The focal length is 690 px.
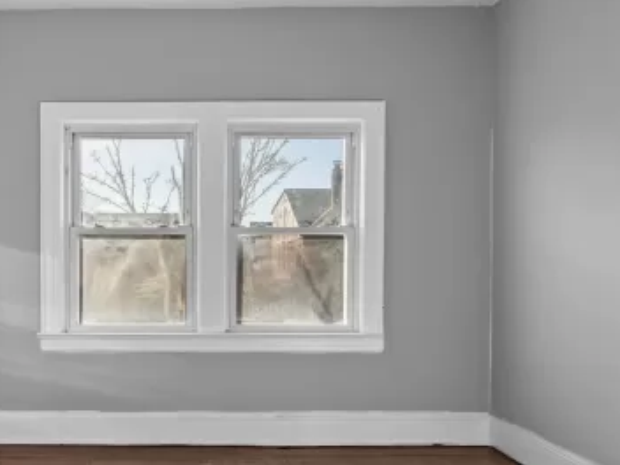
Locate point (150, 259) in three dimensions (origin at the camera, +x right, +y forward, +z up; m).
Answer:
(-0.99, 4.19, -0.17)

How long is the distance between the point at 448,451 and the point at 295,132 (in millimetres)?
2111

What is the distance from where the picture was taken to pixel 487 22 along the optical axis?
445 centimetres

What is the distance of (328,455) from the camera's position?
4.00m

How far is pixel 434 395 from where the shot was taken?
4.33m

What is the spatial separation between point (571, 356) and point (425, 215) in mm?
1201

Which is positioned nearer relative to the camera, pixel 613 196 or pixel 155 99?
pixel 613 196

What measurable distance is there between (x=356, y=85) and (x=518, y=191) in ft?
3.66

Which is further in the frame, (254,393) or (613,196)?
(254,393)

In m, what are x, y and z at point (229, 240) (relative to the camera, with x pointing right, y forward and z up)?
(-0.50, 4.20, -0.05)

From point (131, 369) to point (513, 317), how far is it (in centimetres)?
225

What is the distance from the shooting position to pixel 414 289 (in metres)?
4.34

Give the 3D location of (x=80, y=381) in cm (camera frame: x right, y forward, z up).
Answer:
(-140, 401, -91)

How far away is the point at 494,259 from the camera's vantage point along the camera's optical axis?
4.39 m

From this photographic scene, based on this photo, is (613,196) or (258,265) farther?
(258,265)

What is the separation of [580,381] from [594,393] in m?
0.12

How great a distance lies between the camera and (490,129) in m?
4.43

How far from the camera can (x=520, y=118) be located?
13.6ft

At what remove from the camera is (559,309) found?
3716 millimetres

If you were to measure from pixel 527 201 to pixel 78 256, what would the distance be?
2.62 m

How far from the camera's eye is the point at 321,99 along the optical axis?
4282 mm
